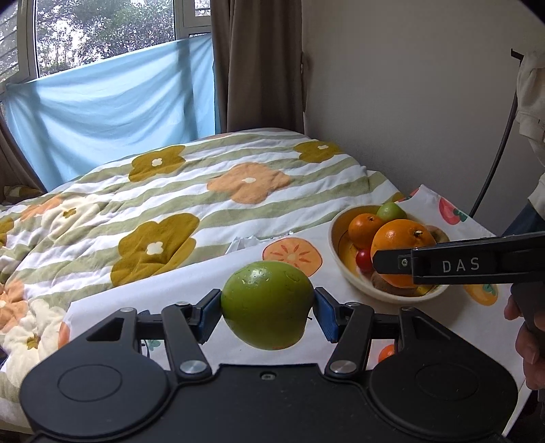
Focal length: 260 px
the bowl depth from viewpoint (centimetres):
36.0
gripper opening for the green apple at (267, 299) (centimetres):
4.7
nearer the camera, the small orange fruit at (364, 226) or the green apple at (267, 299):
green apple
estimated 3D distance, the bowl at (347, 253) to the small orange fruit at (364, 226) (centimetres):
4.6
